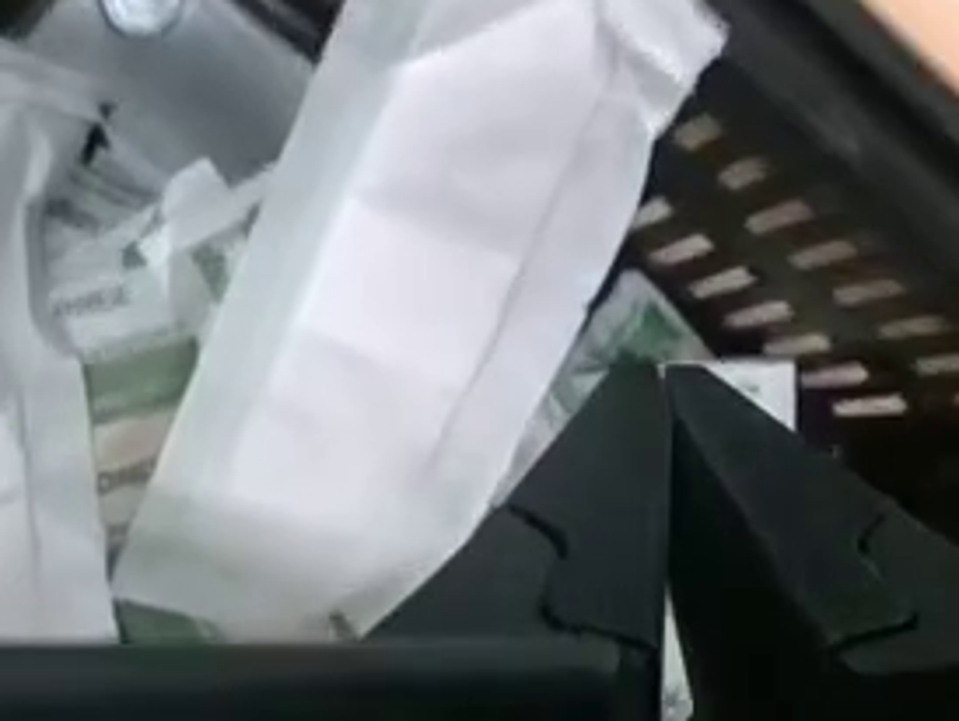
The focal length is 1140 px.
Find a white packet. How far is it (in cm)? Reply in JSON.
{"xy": [526, 40], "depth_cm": 11.0}
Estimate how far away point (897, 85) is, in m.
0.15
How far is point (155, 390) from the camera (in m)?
0.13
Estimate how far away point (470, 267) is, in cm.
11.9
